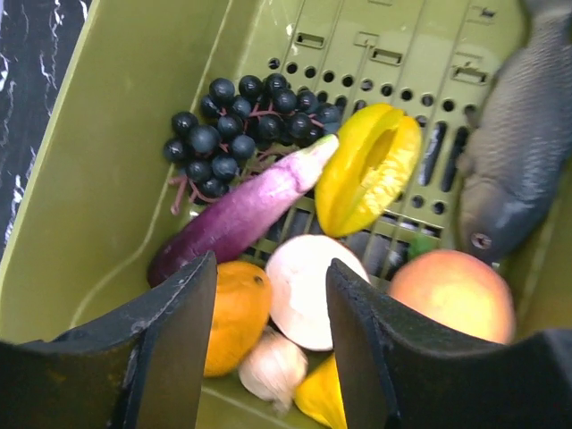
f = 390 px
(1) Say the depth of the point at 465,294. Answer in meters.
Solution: 0.212 meters
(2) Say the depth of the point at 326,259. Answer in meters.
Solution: 0.255 meters
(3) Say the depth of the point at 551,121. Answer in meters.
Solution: 0.233 meters
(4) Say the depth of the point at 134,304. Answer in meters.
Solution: 0.095 meters
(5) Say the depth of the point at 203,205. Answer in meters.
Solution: 0.301 meters
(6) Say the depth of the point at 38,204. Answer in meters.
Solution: 0.184 meters
